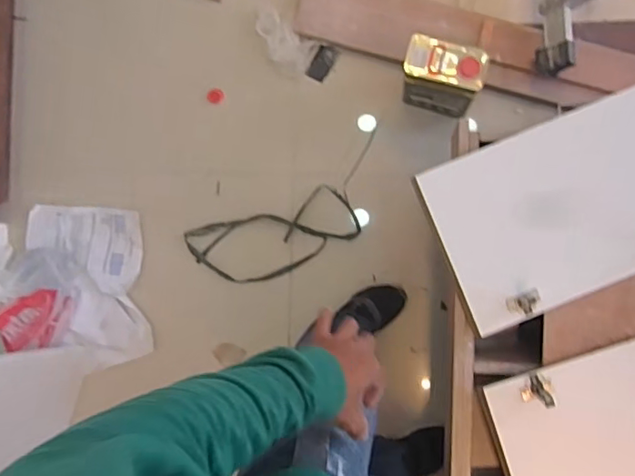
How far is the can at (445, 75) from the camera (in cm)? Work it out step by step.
Edges: (402, 66), (483, 87)
Physical span ≈ 19.2 cm
Span in pixels = √((483 − 402)² + (87 − 66)²) = 84 px
Focal length ≈ 540 px
Depth = focal length × physical span ÷ span in pixels = 540 × 19.2 ÷ 84 = 123.4 cm
